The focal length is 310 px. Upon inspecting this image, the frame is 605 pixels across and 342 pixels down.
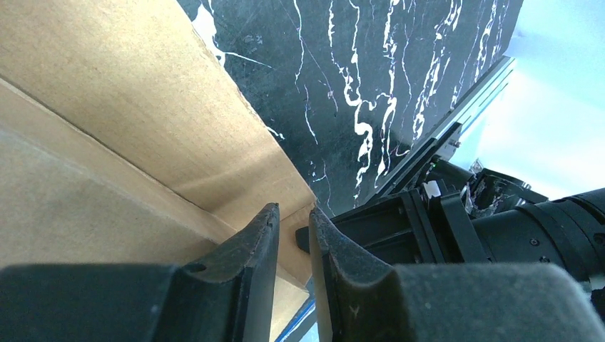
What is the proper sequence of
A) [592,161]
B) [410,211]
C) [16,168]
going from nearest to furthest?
[16,168]
[410,211]
[592,161]

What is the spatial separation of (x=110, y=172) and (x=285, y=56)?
0.381 ft

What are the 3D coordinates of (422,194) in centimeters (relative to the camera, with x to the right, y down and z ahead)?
(7.4, 1.2, 18.3)

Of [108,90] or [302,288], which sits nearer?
[108,90]

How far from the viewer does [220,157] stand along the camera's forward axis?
0.161 meters

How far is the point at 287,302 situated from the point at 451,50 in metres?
0.324

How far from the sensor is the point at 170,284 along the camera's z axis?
0.036m

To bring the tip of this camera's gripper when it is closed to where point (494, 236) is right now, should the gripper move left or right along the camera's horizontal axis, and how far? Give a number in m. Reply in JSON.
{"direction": "right", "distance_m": 0.105}

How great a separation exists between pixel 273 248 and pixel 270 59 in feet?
0.342

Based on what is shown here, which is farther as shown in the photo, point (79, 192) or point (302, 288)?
point (302, 288)

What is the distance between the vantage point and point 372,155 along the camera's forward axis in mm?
319

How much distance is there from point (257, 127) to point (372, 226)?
9.4cm

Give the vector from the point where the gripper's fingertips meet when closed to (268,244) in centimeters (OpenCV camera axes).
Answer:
(-0.7, 0.6, -4.5)

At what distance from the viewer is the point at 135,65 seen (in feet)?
0.372

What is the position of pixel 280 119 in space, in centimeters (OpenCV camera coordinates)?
(-1.0, -3.5, 19.8)

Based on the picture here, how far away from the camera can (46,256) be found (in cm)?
8.7

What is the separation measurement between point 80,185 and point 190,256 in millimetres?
52

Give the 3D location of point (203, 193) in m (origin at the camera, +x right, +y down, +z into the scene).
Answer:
(-0.049, 0.010, 0.163)

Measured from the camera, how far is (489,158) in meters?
0.708

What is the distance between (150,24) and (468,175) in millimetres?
417

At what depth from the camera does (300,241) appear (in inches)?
8.31

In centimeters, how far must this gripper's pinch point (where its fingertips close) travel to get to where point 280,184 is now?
5.7

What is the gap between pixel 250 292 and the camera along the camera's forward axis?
73 mm

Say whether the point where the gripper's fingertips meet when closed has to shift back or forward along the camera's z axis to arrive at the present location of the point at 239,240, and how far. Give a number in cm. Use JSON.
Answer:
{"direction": "back", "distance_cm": 5.2}

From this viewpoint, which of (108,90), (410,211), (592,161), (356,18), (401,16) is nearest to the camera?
(108,90)

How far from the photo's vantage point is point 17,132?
0.076 m

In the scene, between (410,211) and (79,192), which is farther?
(410,211)
